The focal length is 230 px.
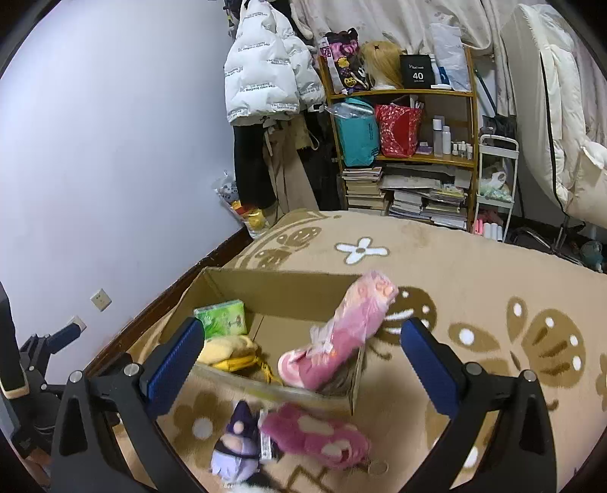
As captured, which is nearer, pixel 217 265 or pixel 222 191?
pixel 222 191

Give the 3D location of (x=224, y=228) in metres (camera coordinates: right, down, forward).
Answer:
(-0.473, -0.143, 1.365)

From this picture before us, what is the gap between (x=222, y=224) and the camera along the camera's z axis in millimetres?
1342

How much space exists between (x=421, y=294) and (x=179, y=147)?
1222mm

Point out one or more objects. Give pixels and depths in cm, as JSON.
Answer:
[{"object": "white trolley", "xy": [497, 182], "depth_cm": 74.9}, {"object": "open cardboard box", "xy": [280, 284], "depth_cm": 31.6}, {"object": "green tissue pack", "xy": [224, 316], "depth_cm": 32.3}, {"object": "pink wrapped roll", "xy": [341, 334], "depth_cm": 20.1}, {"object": "purple gnome plush", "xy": [233, 444], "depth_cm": 18.0}, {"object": "yellow plush", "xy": [227, 350], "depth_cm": 25.6}]

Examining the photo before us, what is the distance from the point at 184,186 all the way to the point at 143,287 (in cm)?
57.6

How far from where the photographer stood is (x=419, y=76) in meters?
0.692

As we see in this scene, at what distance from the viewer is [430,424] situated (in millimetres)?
192

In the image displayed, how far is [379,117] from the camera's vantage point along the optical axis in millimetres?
909

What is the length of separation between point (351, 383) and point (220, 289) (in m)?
0.269

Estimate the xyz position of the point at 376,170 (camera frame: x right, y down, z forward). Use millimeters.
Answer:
(364, -398, 1061)

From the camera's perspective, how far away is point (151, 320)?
1040mm

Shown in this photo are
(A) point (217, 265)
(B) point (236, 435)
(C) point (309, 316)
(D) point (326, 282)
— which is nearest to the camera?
(B) point (236, 435)

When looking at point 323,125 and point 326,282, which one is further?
point 323,125

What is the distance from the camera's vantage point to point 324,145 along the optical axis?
1.209 metres

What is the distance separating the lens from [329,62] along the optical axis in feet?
2.640

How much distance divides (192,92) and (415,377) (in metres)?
1.449

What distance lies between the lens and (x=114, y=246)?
2.776 feet
